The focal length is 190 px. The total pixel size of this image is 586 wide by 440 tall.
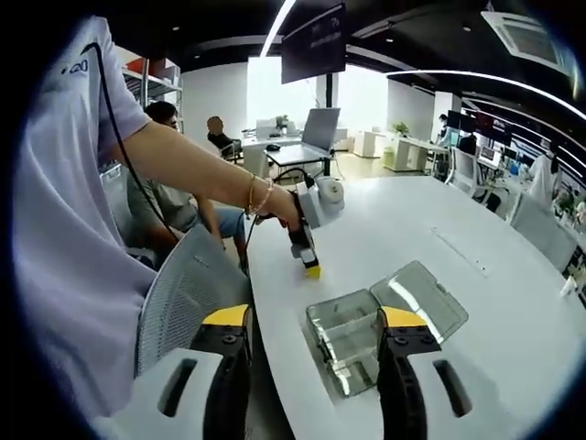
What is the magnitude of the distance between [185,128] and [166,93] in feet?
5.13

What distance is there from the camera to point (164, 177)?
8.25 inches

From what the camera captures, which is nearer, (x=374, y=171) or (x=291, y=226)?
(x=291, y=226)

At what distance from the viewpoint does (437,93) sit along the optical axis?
428.4 cm

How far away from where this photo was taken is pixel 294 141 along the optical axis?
7.174 ft

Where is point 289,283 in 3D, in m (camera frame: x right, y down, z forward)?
(-0.036, 0.129, 0.390)

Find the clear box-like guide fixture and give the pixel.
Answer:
(343,332)

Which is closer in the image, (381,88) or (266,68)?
(266,68)

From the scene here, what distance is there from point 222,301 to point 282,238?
0.859 ft

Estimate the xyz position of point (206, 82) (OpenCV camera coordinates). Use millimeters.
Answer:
(-2268, -3164, 3058)

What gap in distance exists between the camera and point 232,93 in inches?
133.68

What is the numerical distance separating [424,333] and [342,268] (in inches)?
14.69

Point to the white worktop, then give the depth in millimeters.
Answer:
(458,238), 527 millimeters

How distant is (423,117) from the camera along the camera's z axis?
15.741 feet

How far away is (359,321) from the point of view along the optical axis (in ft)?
0.85

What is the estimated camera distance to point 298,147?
3.683ft

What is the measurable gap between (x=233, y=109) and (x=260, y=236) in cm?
429.9

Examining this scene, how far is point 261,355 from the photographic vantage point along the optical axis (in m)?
0.27

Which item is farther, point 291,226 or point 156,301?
point 291,226
